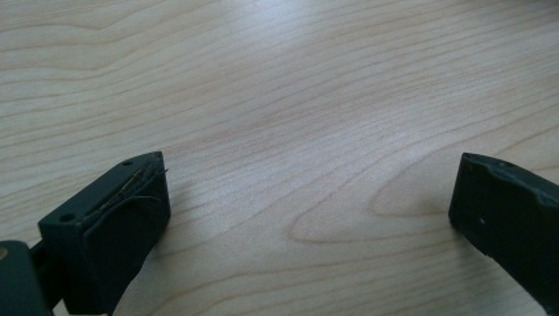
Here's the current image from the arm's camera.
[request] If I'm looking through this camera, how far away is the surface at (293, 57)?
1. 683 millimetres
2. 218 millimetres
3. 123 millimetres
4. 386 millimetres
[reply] 3
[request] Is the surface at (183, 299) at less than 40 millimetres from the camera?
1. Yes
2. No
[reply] 2
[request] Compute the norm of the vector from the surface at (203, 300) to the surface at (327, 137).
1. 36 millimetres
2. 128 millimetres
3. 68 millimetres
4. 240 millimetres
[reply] 3
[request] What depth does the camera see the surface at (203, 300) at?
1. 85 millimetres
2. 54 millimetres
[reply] 1
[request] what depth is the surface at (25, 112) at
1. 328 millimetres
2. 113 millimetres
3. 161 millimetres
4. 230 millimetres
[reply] 2
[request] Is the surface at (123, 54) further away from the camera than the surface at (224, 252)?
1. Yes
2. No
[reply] 1
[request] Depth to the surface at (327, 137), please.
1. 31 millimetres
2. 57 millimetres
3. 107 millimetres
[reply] 3
